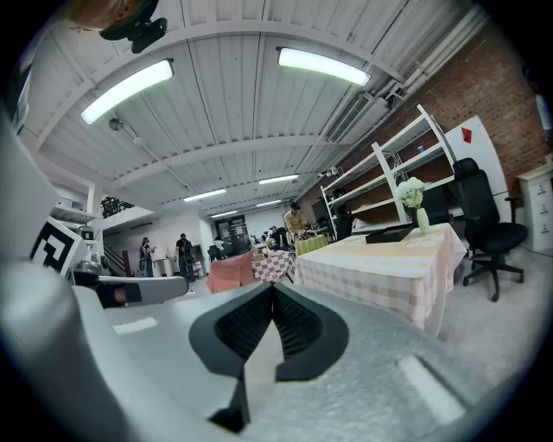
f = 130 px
Query: Of the spot at pixel column 198, row 190 and the spot at pixel column 212, row 262, which lies nearer to the camera? Reply in plain English.
Result: The nearer one is the spot at pixel column 212, row 262.
Query: distance the spot at pixel column 198, row 190 and the spot at pixel column 232, row 249
Report lengths in cm. Round it. Reply in plain English.
Result: Roughly 265 centimetres.
Query: Checking: how far is the spot at pixel column 391, row 219 from my camera right now? Report lengths in cm. Round it. Reply in plain English.
Result: I'd estimate 223 centimetres.
Query: Would you say the spot at pixel column 183, row 201 lies more than 220 centimetres from where the camera is?
Result: yes
Query: does the spot at pixel column 219, row 151 sit closer to the lens than the spot at pixel column 370, row 239 does
Result: no
Query: The spot at pixel column 370, row 239 to the spot at pixel column 391, row 219, how far? Report lengths in cm. Round it. Reply in plain English.
Result: It's about 251 centimetres.
Query: Can you tell how far the spot at pixel column 232, row 249 is from the camera? Report lengths in cm. Round it. Reply in plain English.
Result: Around 513 centimetres.
